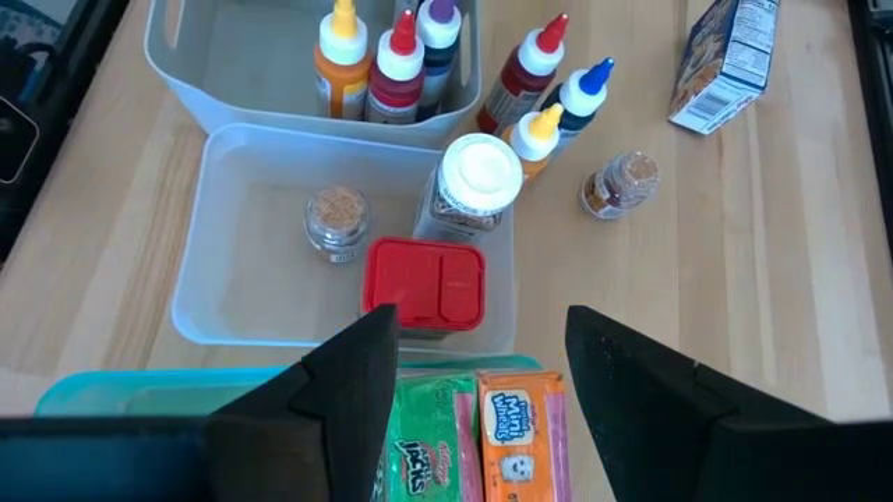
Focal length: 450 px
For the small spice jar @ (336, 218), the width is 3.7 centimeters.
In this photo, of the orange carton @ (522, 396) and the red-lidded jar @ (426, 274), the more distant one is the red-lidded jar.
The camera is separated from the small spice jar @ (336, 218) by 26.6 centimeters.
